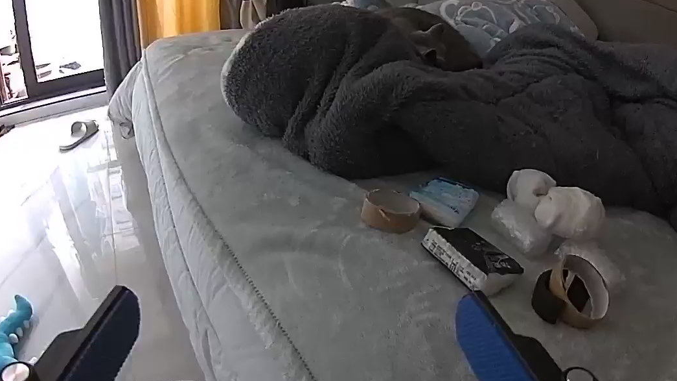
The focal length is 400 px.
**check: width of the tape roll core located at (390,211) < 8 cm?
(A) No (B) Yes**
(B) Yes

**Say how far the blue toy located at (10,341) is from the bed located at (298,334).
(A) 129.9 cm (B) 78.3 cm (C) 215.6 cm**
(B) 78.3 cm

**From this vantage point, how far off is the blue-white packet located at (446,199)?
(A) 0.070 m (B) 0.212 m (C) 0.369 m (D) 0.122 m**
(C) 0.369 m

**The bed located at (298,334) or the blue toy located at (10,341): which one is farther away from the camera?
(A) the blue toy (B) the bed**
(A) the blue toy

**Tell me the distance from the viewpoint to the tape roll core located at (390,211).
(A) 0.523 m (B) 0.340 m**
(B) 0.340 m

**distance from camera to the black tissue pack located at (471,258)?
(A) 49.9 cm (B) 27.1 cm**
(B) 27.1 cm

